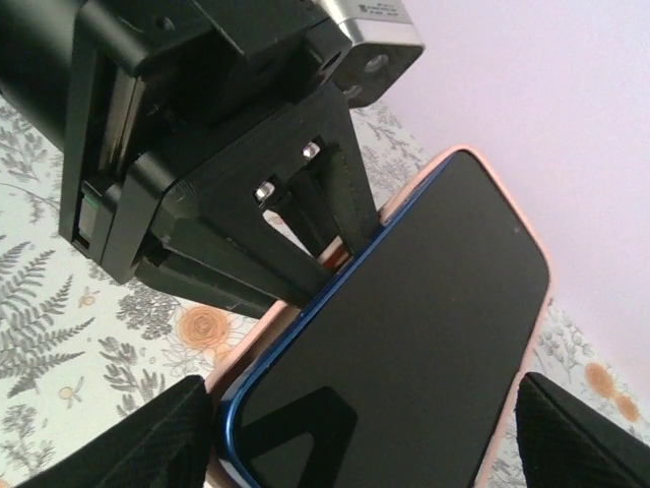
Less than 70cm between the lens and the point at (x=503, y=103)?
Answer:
yes
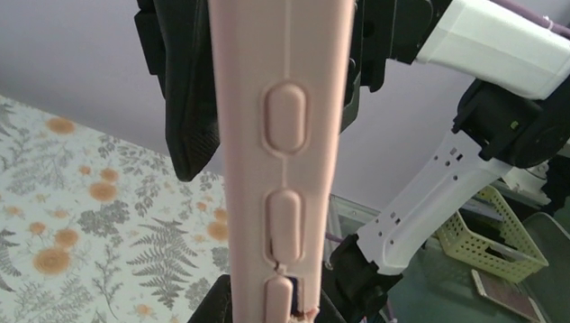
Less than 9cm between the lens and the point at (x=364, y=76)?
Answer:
no
